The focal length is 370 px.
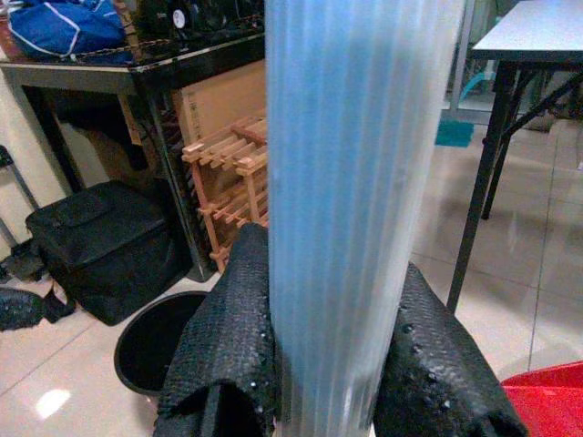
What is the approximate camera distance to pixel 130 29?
1282 millimetres

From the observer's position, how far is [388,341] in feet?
0.209

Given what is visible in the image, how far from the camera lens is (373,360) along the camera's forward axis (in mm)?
63

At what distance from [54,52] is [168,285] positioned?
2.609 feet

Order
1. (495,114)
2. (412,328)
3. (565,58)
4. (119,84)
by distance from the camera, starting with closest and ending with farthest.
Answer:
(412,328) → (565,58) → (495,114) → (119,84)

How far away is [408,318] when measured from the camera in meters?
0.065

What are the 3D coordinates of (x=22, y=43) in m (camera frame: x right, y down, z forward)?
(-0.817, -0.512, 1.103)

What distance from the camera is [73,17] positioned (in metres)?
1.070

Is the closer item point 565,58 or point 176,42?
point 565,58

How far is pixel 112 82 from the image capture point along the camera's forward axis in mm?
952

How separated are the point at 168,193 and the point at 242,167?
311mm

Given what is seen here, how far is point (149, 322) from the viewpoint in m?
0.806

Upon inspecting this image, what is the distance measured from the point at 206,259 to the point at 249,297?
1.168 metres

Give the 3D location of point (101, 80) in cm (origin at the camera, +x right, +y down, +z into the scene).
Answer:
(-50.8, -35.2, 96.8)

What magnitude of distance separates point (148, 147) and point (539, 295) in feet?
3.966

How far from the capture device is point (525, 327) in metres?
0.976

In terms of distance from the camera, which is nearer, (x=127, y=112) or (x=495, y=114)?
(x=495, y=114)
